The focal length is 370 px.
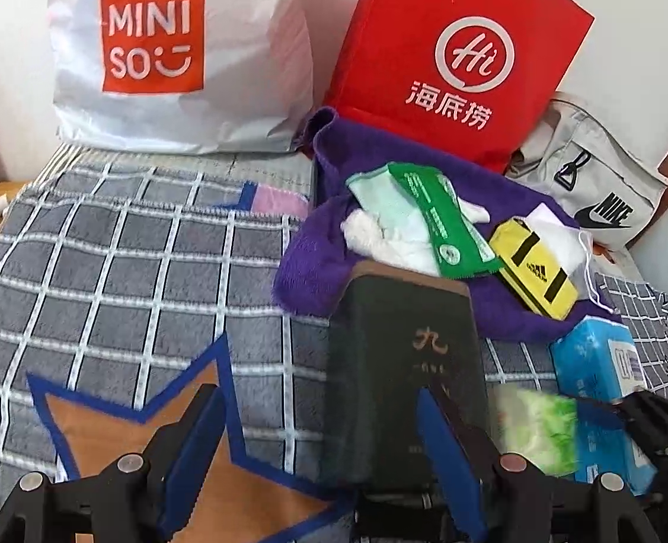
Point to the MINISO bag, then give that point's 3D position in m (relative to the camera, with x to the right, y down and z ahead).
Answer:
[185, 22], at (-0.095, -0.167, 0.185)

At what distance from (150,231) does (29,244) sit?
9.8 cm

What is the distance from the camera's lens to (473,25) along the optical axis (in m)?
0.268

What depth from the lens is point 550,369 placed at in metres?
0.284

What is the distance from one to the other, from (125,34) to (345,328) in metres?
0.250

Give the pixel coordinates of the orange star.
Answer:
(208,485)

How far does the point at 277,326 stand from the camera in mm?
226

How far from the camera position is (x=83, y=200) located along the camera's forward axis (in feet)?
0.766

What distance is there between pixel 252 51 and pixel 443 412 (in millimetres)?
244

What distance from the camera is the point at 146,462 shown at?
0.068 m

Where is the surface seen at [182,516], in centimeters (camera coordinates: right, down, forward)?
(-3.5, 5.6, 6.5)

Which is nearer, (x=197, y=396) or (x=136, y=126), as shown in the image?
(x=197, y=396)

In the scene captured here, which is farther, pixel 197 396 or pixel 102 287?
pixel 102 287

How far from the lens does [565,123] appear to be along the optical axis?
0.368 m

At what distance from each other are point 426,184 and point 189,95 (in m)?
0.201

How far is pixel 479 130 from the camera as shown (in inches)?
14.31

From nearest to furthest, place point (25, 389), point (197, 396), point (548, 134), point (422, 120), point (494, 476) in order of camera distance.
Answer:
point (494, 476), point (197, 396), point (25, 389), point (422, 120), point (548, 134)

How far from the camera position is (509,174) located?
1.532 ft

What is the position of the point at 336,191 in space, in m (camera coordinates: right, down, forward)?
(0.002, -0.066, 0.299)
